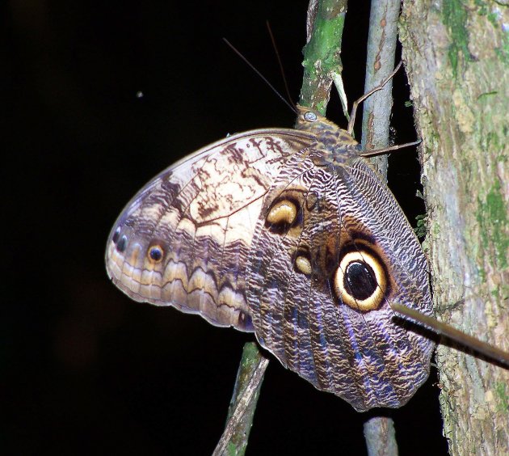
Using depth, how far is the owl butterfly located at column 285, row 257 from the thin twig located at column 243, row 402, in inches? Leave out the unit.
1.7
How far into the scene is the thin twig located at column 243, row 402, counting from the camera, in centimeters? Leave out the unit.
23.9
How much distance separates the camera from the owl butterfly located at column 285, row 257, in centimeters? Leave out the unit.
23.6
